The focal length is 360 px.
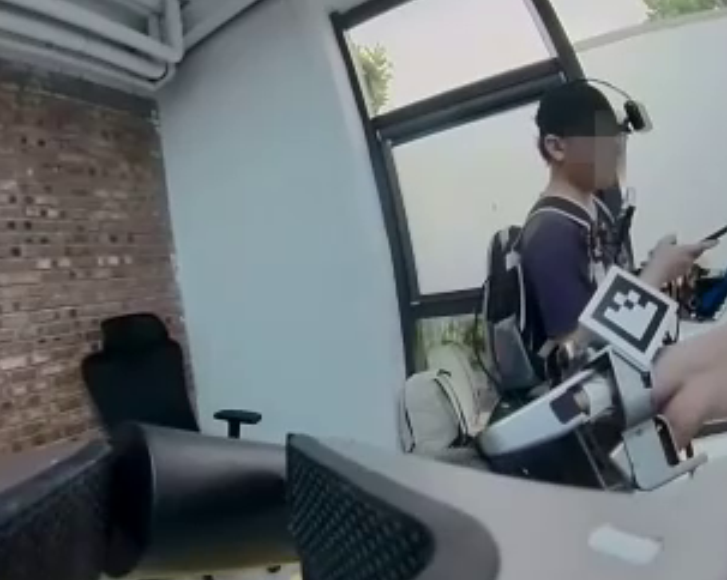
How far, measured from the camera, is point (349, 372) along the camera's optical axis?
1624 millimetres

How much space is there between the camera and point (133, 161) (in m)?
1.62

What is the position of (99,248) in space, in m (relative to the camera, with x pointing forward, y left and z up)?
(1.385, 1.219, 0.193)

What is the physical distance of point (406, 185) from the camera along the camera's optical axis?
1.75 m

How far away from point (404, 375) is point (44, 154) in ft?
6.47

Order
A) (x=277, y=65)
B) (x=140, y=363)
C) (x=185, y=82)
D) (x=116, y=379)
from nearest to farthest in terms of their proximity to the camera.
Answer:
(x=116, y=379)
(x=140, y=363)
(x=277, y=65)
(x=185, y=82)

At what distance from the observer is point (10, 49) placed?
2.804 feet

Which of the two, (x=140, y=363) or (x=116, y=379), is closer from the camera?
(x=116, y=379)

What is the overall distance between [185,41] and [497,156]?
1711mm

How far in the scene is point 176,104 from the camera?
5.879ft

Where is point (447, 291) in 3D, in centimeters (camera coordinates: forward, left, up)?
(174.9, -37.9, -0.7)

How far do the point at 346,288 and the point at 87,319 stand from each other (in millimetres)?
1189

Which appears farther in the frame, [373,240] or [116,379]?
[373,240]

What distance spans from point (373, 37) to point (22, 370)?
2310 mm

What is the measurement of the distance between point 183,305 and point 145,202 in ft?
2.11

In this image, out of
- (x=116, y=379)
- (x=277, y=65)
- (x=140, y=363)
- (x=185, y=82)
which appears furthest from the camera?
(x=185, y=82)

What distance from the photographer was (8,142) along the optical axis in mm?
948

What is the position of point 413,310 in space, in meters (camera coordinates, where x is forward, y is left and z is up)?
(1.763, -0.230, -0.093)

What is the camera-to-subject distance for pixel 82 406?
1237 millimetres

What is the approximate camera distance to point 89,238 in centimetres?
134.0

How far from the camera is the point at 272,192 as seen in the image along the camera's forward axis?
5.468 feet

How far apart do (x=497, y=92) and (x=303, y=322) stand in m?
1.33

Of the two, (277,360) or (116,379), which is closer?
(116,379)
